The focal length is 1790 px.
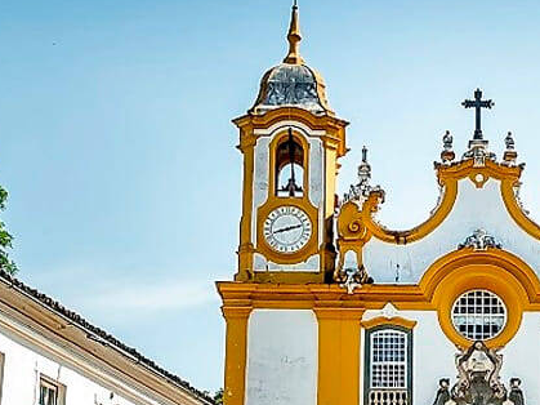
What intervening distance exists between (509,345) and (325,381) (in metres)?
4.15

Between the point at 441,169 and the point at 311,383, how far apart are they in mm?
6107

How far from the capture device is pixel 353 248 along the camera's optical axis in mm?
40156

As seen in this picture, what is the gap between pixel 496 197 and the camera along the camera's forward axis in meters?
40.7

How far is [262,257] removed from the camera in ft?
133

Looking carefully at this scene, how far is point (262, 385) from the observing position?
127ft

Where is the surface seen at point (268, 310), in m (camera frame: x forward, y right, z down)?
(39.32, -0.02, 2.35)

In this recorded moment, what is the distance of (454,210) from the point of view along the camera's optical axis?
40618mm

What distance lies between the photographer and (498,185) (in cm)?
4090

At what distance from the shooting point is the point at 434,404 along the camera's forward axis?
38.2 meters

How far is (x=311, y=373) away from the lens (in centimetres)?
3869

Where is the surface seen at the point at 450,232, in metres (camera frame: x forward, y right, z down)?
(40.36, 4.08, 0.68)

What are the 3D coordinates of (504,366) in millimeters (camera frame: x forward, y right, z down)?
(38756, 5112, 3587)

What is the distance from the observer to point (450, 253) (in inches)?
1570
